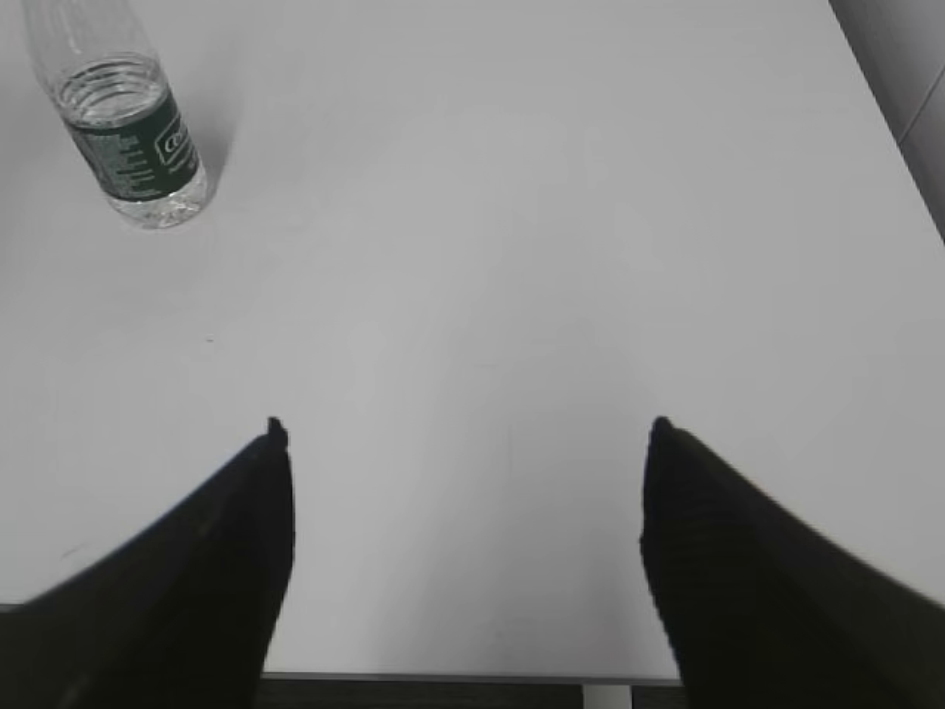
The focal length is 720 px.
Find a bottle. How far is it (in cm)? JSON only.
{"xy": [130, 124], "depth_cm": 38.4}
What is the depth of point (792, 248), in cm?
44.4
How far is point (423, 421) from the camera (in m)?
0.372
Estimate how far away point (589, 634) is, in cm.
31.3
